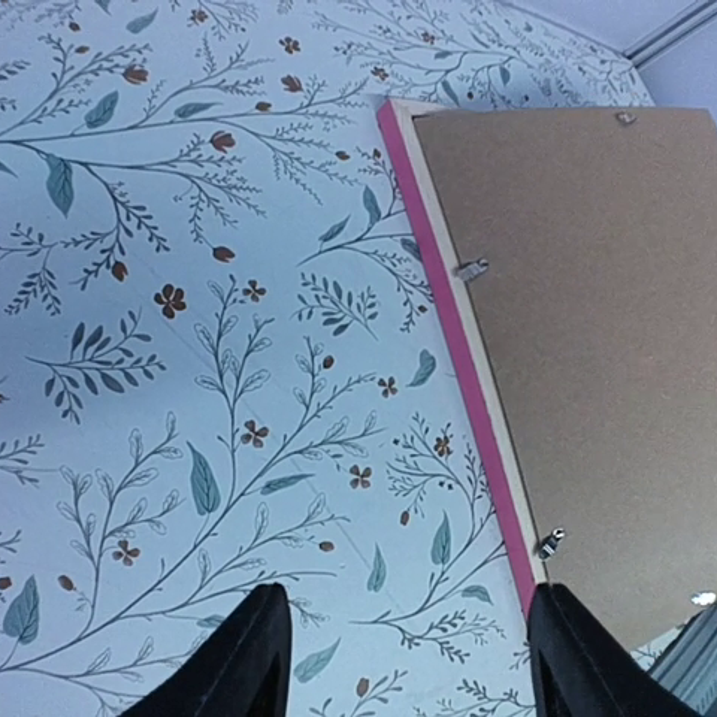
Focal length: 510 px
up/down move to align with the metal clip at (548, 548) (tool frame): down 15.0cm
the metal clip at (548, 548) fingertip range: 22.9cm
